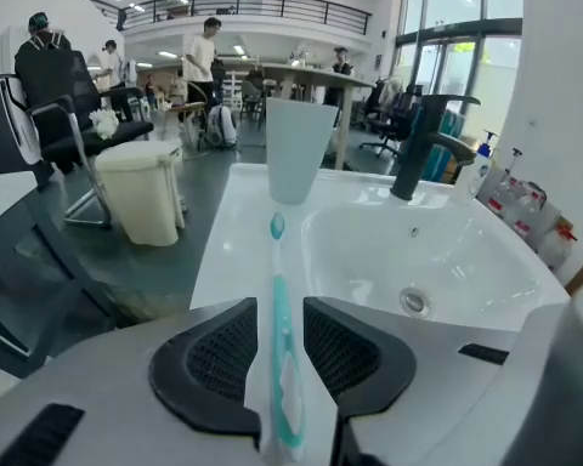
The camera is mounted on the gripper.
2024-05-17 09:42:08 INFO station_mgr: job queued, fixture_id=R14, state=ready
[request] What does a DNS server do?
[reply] It translates domain names into IP addresses.
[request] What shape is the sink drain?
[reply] Round.
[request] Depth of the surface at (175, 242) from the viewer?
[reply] approximately 72.3cm
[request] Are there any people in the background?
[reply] Yes, several.
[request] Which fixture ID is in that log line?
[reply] R14
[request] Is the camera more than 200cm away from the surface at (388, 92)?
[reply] yes
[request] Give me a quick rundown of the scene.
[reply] A gripper is at a white washbasin with a dark faucet, with a teal and white toothbrush between its jaws and a pale cup just beyond. Bottles stand to the right of the basin. Behind it is a large open room with people, office chairs, tables and an upper level with a railing.
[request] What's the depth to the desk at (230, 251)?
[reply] approximately 17.1cm
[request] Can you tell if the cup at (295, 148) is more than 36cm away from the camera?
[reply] no
